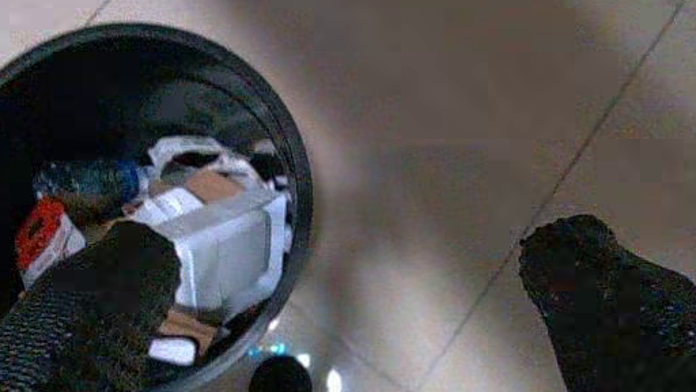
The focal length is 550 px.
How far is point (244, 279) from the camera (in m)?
0.444
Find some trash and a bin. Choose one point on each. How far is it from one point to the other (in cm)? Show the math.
Trash: pixel (46, 238), depth ≈ 42.1 cm
Bin: pixel (56, 89), depth ≈ 44.1 cm
Gap across the image ≈ 11.9 cm
Depth gap = 44.1 - 42.1 = 2.0 cm
Distance = √(gap across the image² + depth gap²) = √(11.9² + 2.0²) = 12.1 cm
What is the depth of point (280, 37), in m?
0.618
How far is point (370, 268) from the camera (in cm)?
59.4
